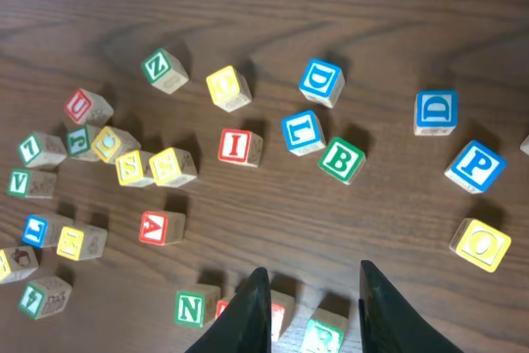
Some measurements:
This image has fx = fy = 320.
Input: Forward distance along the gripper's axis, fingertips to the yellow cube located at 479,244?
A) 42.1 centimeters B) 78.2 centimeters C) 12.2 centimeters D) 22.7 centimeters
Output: C) 12.2 centimeters
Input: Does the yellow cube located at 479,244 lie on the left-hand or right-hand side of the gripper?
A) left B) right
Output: B) right
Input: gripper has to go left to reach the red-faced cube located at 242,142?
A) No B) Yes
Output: B) Yes
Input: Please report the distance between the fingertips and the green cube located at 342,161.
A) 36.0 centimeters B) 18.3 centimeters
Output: B) 18.3 centimeters
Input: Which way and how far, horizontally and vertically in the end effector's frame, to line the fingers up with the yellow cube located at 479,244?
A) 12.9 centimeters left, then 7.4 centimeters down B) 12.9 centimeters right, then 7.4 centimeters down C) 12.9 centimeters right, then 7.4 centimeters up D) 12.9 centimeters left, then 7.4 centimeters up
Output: B) 12.9 centimeters right, then 7.4 centimeters down
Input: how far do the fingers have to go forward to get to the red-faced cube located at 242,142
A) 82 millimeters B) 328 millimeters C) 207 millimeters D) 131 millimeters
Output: C) 207 millimeters
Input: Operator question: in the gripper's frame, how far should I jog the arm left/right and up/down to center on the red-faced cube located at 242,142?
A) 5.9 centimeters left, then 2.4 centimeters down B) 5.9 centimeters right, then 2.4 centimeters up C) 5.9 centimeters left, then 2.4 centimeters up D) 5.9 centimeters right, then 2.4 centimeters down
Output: A) 5.9 centimeters left, then 2.4 centimeters down
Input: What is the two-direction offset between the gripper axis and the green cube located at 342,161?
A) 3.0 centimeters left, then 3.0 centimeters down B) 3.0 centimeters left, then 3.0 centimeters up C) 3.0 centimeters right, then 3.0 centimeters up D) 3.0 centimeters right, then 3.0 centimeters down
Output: D) 3.0 centimeters right, then 3.0 centimeters down
